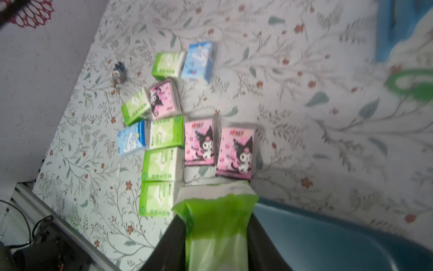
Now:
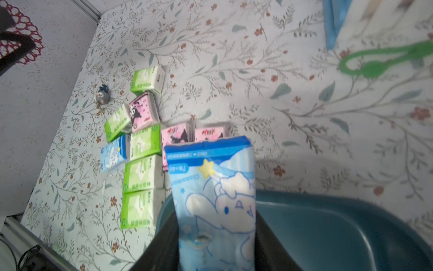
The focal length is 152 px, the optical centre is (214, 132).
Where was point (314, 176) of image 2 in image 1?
[344, 194]
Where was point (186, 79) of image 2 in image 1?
[212, 70]
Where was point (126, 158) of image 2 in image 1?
[145, 145]
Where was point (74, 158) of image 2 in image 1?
[86, 135]
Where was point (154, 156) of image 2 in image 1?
[176, 149]
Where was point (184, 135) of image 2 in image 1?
[209, 132]
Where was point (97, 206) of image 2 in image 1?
[111, 187]
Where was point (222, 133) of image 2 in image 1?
[252, 137]
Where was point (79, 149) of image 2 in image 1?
[92, 127]
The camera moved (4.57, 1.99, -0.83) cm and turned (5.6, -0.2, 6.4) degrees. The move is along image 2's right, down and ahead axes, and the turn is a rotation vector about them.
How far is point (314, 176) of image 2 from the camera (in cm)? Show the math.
Match in image 1: (344, 194)
Lens distortion: small, but non-square pixels can throw off triangulation
Depth ≈ 19.3 cm
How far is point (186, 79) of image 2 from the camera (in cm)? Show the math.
Match in image 1: (212, 70)
Lens distortion: small
Corrected for the turn = (212, 70) rotated by (-5.6, 0.2, -6.4) degrees = (207, 87)
Shift in x = 207 − 186 = 21 px
Pixels from centre = 207 − 214 = -7 px
Depth = (focal length × move right − pixels from centre × move ahead) / shift = (152 × 4.57 − (-7) × (-0.83)) / 21 = (694.64 − 5.81) / 21 = 688.83 / 21 = 32.8 cm
